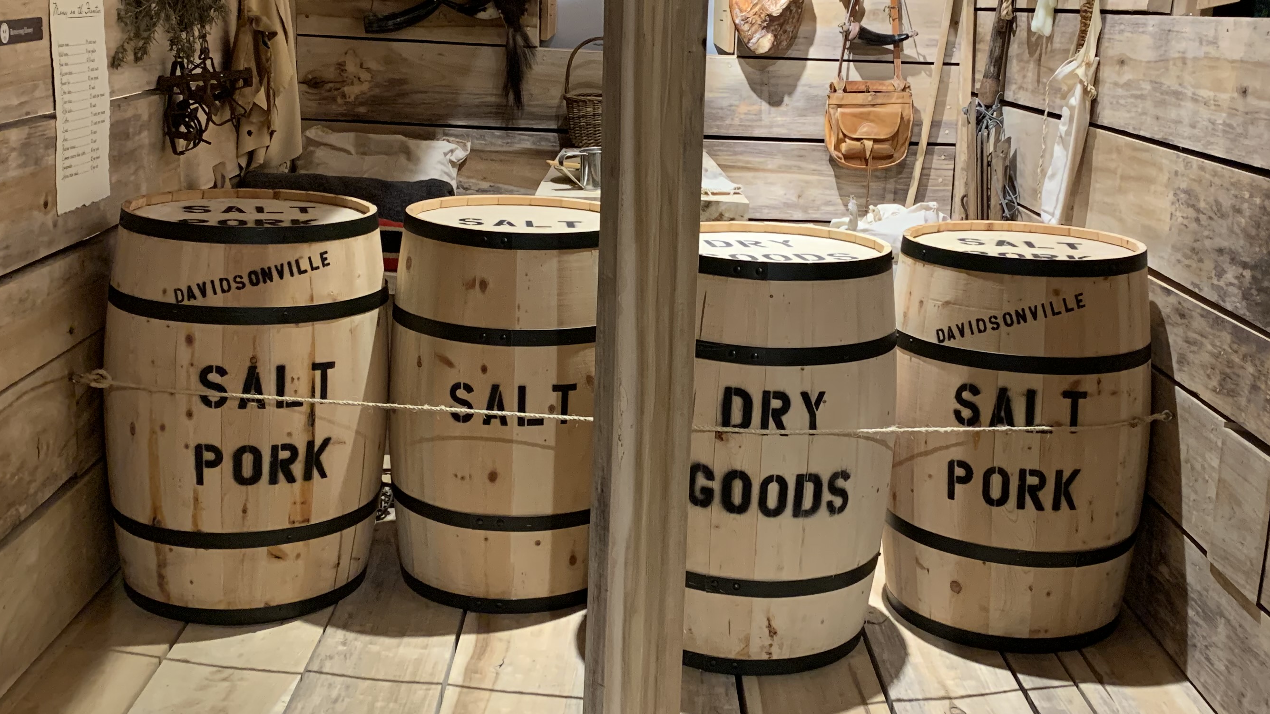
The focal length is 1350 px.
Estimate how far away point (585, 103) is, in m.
4.39
